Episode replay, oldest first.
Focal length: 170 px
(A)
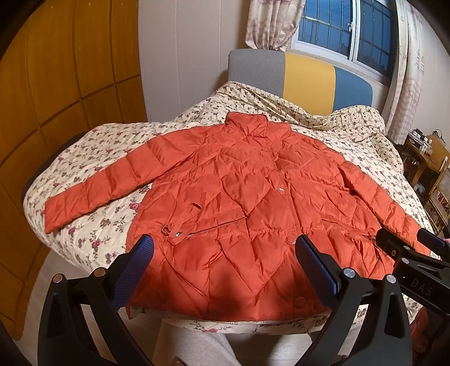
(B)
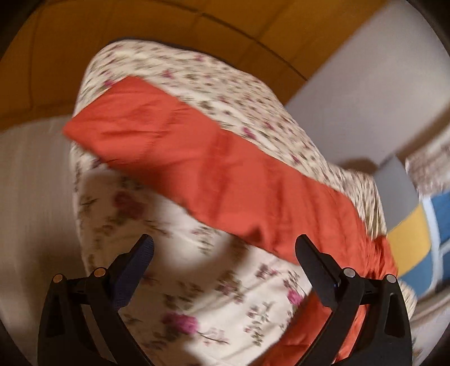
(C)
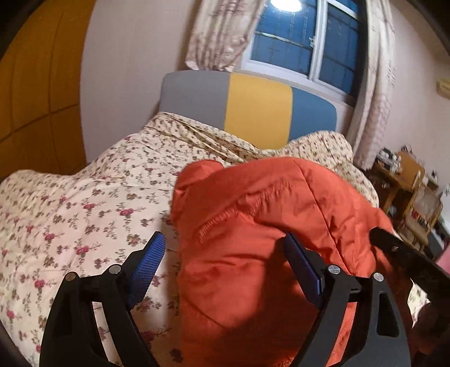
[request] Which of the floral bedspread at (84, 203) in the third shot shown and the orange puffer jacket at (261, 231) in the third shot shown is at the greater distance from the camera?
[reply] The floral bedspread.
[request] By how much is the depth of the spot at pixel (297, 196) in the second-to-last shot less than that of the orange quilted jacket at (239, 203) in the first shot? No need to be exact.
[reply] 10 centimeters.
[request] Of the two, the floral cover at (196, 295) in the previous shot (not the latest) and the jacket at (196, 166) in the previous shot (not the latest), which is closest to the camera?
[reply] The floral cover.
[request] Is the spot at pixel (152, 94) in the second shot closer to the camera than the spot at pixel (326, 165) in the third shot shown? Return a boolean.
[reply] True
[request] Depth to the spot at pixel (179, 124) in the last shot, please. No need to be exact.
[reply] ~86 centimeters.
